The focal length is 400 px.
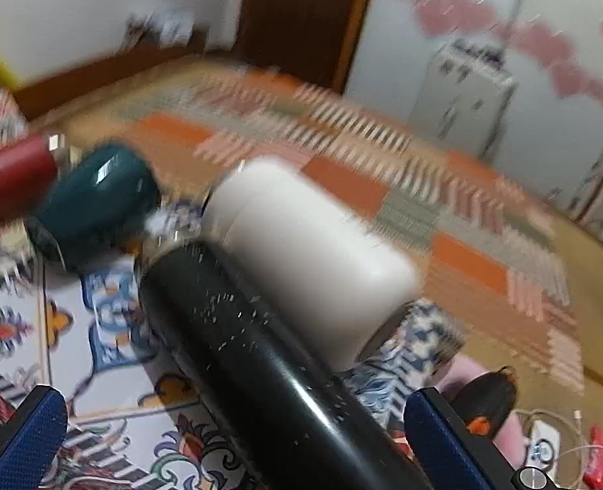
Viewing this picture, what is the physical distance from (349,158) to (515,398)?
68.5cm

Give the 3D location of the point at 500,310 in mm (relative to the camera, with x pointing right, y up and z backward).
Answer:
(369, -110, -673)

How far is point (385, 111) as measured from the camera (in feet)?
6.744

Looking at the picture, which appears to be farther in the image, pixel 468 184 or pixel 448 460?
pixel 468 184

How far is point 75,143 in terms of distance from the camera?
0.740m

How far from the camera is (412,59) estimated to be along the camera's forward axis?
186.2 centimetres

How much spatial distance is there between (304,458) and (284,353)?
4.9 cm

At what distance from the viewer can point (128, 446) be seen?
0.177 meters

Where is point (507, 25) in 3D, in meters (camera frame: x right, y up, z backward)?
(1.044, 1.067, -1.579)

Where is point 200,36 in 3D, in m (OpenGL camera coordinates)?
(-0.342, 0.779, -1.324)

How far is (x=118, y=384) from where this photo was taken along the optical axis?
20.2 cm

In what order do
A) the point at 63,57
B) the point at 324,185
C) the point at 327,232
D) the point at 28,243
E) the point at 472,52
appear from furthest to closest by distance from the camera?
the point at 472,52 → the point at 63,57 → the point at 324,185 → the point at 28,243 → the point at 327,232

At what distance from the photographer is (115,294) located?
9.97 inches

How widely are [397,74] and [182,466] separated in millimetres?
2092

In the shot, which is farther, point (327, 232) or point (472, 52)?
point (472, 52)

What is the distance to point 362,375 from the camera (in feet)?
0.846

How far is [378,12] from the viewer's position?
1794mm

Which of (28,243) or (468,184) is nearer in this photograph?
(28,243)

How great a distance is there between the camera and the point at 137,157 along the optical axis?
0.270 meters

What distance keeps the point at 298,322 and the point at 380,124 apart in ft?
3.638

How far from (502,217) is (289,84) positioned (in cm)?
81.0

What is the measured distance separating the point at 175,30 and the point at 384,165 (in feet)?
4.597

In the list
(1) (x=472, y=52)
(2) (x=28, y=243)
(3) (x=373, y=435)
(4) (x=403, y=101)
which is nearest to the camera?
(3) (x=373, y=435)
